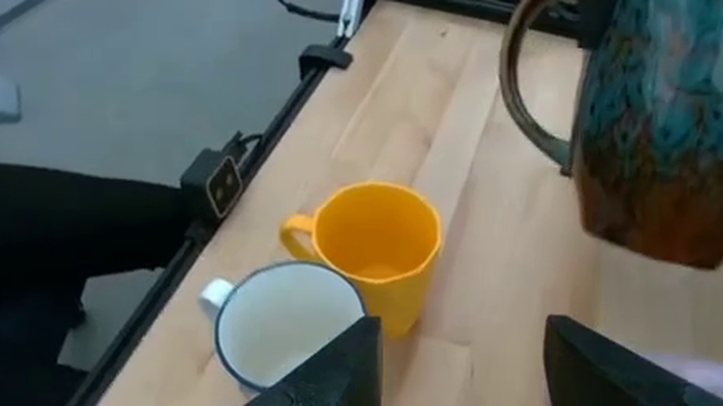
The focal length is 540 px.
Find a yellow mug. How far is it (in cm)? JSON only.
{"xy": [373, 229], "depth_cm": 41.5}
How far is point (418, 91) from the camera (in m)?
0.623
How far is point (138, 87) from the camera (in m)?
1.906
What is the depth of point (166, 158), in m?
1.699
